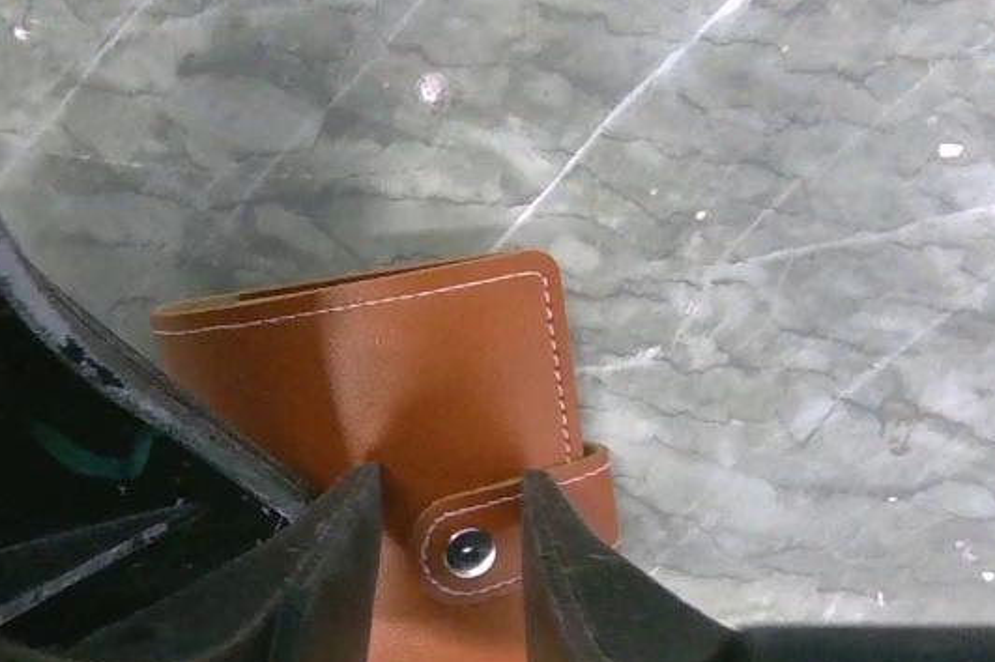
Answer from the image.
how far the card holder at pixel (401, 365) from gripper fingers
Answer in centimetres. Reply in plain English.
=> The distance separating the card holder from the fingertips is 2.4 centimeters.
